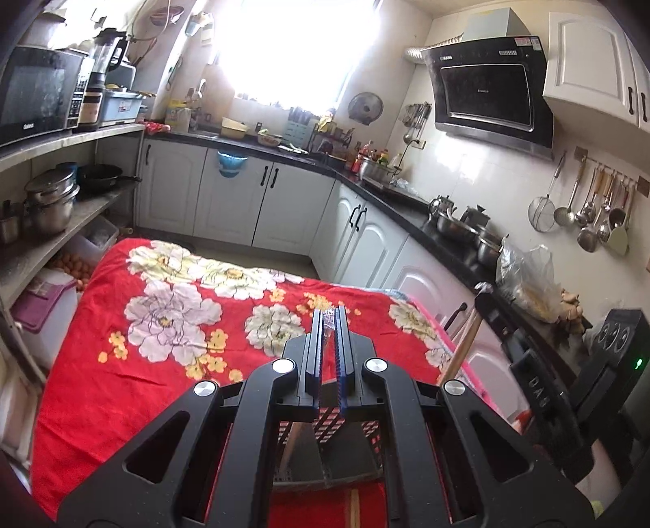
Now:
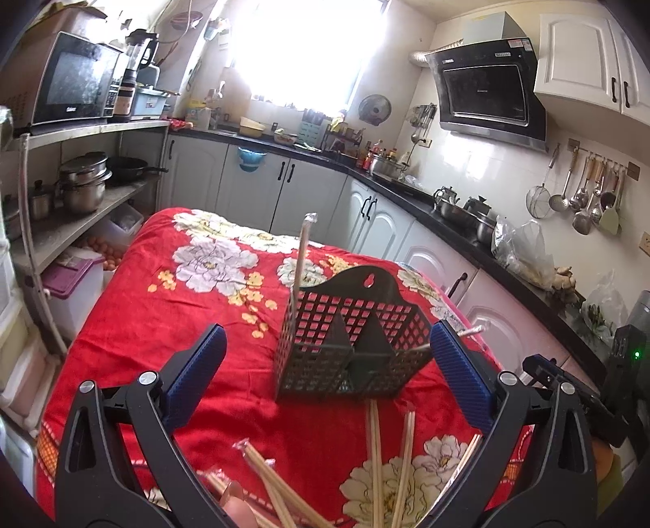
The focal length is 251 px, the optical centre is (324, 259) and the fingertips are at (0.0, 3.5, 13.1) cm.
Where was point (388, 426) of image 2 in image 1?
[369, 521]
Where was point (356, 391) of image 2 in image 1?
[334, 480]
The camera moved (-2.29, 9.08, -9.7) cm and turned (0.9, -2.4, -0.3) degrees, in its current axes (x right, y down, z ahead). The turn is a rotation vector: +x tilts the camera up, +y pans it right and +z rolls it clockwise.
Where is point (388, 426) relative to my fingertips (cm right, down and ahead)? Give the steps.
Same point in image 1: (369, 521)
Lens distortion: too large to triangulate
Estimated depth ≈ 26.1 cm
Right of the camera ≈ 8.2 cm
Down from the camera ≈ 21.4 cm
From the fingertips = (right, down, depth) - fingertips = (8.2, 21.4, 26.1) - (0.0, 3.5, 13.1) = (8.2, 17.9, 13.0) cm
Between the fingers? no
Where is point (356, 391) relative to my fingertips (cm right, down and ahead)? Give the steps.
Same point in image 1: (334, 480)
Lens distortion: too large to triangulate
Estimated depth ≈ 28.6 cm
Right of the camera ≈ 4.1 cm
Down from the camera ≈ 16.9 cm
From the fingertips = (right, down, depth) - fingertips = (4.1, 16.9, 28.6) - (0.0, 3.5, 13.1) = (4.1, 13.4, 15.5) cm
Between the fingers? no
